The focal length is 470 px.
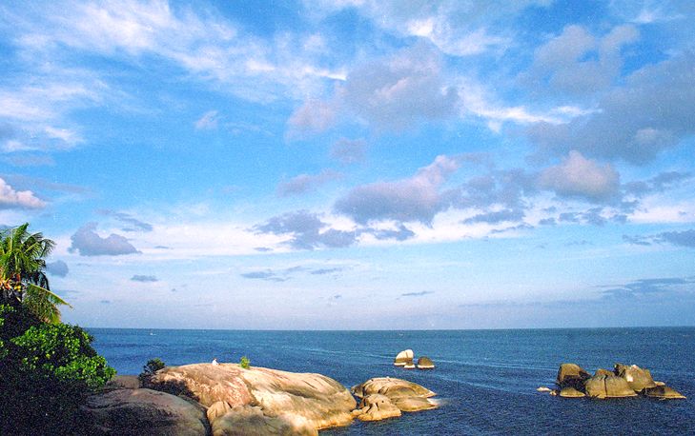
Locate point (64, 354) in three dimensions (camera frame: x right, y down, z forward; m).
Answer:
(-17.17, 8.30, 28.39)

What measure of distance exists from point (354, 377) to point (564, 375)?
3157 cm

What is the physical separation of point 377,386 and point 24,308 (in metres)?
35.4

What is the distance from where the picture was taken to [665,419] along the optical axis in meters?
44.0

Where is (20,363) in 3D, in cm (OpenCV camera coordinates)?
(-1787, 794, 2558)

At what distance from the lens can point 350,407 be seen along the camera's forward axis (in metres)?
46.1

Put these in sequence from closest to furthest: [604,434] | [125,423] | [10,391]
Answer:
[10,391] < [125,423] < [604,434]

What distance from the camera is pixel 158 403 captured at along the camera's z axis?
33156 millimetres

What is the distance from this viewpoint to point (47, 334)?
91.4 ft

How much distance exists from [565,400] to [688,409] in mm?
11534

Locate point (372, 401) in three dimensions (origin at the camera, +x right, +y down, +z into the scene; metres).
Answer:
(2.43, 18.02, 45.97)

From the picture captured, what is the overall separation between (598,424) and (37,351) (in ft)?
147

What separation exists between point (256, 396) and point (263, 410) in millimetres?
2120

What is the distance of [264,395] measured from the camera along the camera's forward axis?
39.4m

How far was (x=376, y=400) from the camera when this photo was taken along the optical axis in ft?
151

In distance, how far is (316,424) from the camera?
4025cm

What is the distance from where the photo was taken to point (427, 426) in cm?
4153

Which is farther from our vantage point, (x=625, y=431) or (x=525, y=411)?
(x=525, y=411)

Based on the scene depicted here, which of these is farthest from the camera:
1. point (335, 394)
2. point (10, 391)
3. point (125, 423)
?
point (335, 394)

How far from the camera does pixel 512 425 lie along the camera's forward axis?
43000mm

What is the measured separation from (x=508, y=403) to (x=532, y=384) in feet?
55.4

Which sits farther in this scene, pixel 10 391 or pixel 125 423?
pixel 125 423
